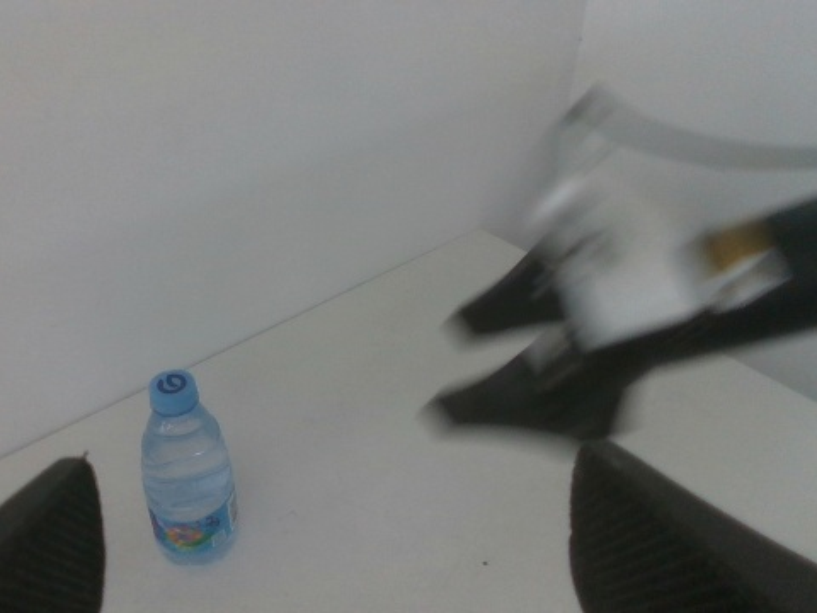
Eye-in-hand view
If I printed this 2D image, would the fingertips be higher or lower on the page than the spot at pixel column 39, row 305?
Lower
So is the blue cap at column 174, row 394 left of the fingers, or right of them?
Left!
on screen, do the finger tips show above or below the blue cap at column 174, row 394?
Below
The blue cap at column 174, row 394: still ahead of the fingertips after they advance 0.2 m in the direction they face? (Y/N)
Y
